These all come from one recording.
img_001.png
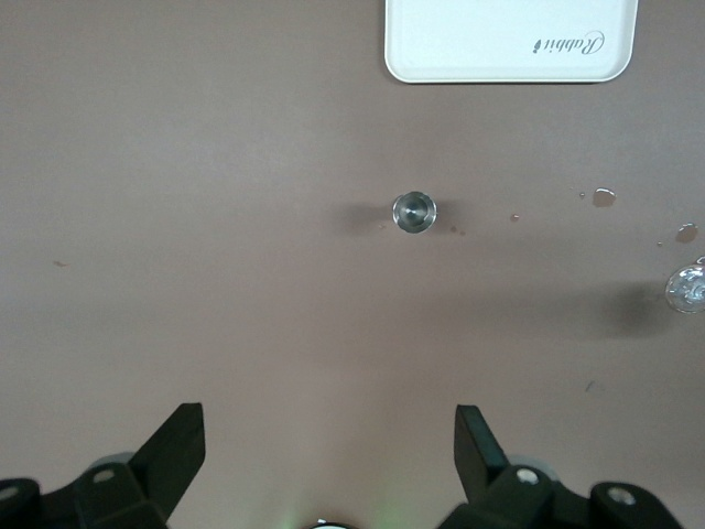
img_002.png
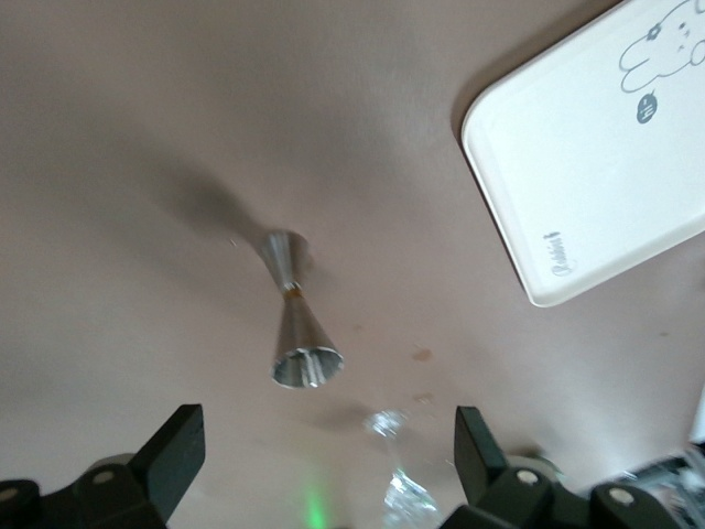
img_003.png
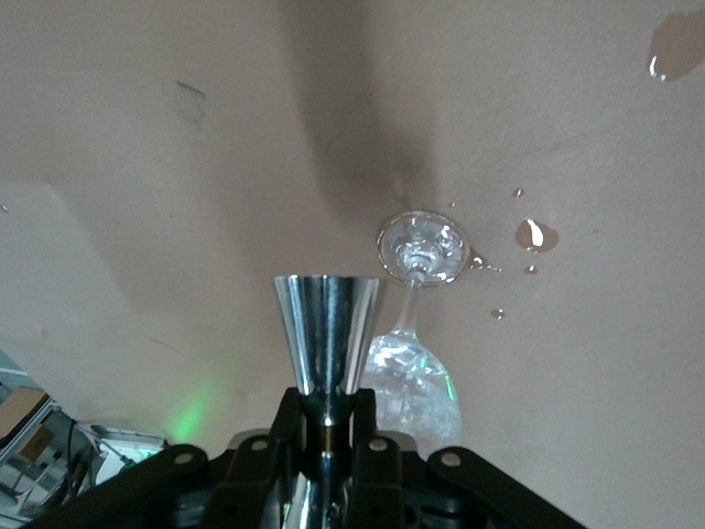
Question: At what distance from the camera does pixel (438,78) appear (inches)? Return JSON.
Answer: {"result_in": 9.3}

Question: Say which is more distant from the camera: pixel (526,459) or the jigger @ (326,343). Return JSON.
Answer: {"result": "pixel (526,459)"}

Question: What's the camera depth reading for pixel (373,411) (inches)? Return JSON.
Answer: {"result_in": 5.6}

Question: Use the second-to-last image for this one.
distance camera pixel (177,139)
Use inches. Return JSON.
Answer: {"result_in": 10.5}

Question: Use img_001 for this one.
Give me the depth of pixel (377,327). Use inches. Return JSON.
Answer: {"result_in": 24.6}

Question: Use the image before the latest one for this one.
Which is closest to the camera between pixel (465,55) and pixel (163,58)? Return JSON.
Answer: {"result": "pixel (163,58)"}

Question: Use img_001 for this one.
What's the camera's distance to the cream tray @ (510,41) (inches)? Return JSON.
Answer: {"result_in": 21.3}

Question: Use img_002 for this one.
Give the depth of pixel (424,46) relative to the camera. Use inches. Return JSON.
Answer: {"result_in": 10.3}

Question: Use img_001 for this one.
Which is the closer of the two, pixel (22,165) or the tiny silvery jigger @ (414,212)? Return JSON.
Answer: {"result": "tiny silvery jigger @ (414,212)"}

